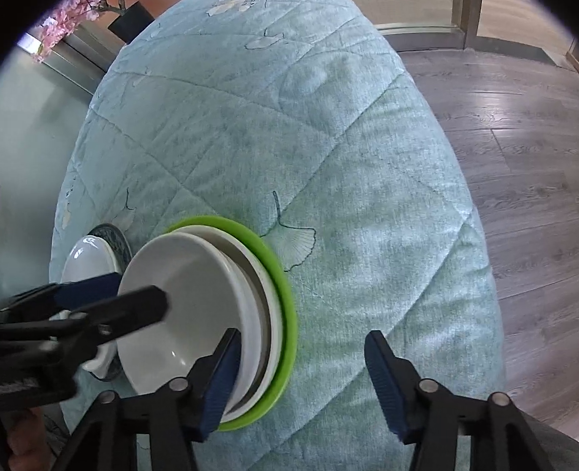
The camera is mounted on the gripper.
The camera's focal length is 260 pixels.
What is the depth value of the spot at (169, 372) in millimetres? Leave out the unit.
123
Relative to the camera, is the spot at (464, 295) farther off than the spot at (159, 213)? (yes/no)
no
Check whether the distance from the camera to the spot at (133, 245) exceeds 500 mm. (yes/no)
no
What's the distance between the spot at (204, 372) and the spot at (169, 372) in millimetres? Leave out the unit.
72
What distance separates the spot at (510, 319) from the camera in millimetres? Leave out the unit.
445
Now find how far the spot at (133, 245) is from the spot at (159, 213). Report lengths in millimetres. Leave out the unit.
43
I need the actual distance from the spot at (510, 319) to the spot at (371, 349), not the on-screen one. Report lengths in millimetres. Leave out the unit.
641
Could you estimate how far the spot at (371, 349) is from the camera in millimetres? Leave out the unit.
96
